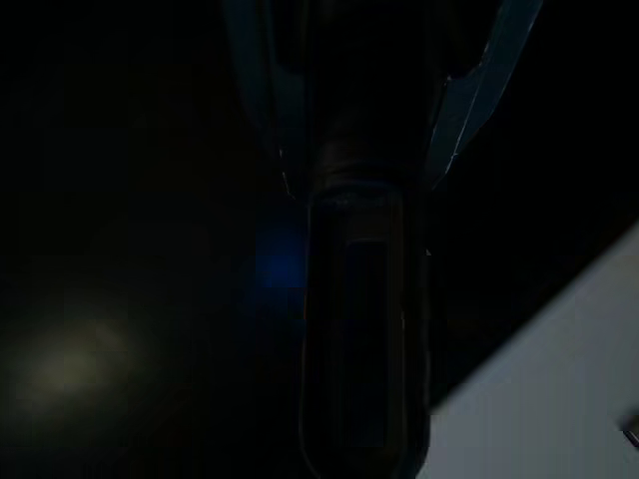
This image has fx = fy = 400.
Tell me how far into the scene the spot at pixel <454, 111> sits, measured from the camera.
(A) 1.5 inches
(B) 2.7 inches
B
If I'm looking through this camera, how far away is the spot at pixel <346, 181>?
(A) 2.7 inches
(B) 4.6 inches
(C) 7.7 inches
A
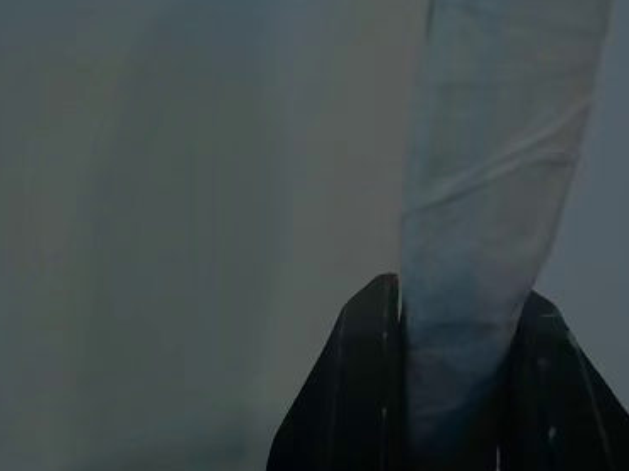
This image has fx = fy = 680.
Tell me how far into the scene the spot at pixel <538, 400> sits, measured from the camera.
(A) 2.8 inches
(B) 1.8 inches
A
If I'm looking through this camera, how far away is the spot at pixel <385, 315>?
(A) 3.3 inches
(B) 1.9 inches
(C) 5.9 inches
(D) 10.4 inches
A
